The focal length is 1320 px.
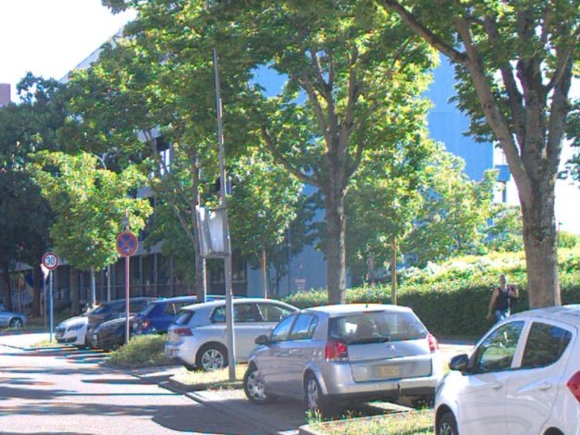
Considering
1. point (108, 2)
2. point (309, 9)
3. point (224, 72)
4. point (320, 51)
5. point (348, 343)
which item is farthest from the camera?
point (224, 72)

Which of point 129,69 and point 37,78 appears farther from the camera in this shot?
point 37,78

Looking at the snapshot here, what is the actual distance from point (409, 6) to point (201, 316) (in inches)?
493

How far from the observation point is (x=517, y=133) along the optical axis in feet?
54.2

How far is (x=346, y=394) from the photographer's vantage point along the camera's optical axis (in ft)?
57.3

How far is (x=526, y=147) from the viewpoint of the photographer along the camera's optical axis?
16329 mm

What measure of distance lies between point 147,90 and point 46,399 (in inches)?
421

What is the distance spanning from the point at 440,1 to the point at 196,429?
19.2ft

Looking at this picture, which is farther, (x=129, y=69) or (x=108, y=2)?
(x=129, y=69)

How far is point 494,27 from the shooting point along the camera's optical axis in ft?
55.7

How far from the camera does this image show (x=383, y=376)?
1754cm

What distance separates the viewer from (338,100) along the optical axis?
90.0 feet

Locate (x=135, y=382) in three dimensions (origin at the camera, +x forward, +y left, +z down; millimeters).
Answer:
(25649, 3005, 3078)

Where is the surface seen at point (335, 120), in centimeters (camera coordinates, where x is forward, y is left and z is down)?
(2520, -83, -171)

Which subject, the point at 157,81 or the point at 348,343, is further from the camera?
the point at 157,81

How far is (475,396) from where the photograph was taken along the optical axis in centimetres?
1197

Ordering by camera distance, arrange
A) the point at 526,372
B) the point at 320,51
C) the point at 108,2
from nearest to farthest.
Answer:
1. the point at 526,372
2. the point at 108,2
3. the point at 320,51

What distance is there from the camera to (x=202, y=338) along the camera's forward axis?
26.8m

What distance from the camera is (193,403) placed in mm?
21096

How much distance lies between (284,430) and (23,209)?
55579 millimetres

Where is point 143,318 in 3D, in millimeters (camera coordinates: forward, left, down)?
(34670, 3847, 2528)

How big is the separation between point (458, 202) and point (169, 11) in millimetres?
32104

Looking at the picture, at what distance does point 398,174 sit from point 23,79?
42.0 meters
